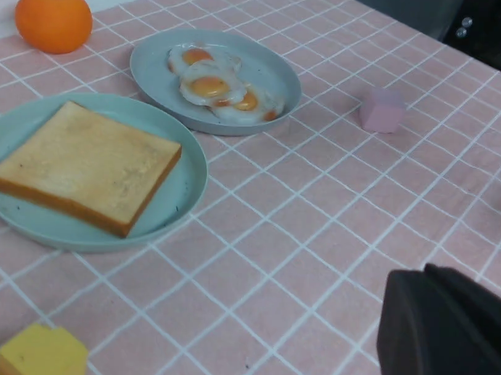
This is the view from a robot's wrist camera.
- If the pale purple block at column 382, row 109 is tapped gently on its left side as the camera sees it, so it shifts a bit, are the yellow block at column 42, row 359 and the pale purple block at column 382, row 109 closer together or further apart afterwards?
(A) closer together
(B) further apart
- B
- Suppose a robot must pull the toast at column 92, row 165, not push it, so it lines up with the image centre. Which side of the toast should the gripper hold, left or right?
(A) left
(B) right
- B
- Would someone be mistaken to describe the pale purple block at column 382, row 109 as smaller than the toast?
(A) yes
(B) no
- B
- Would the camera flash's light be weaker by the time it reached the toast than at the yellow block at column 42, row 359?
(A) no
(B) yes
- B
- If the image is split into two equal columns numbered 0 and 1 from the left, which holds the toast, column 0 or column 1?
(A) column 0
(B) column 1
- A
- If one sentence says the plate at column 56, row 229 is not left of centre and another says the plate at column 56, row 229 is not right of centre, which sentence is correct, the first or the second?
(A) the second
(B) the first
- A
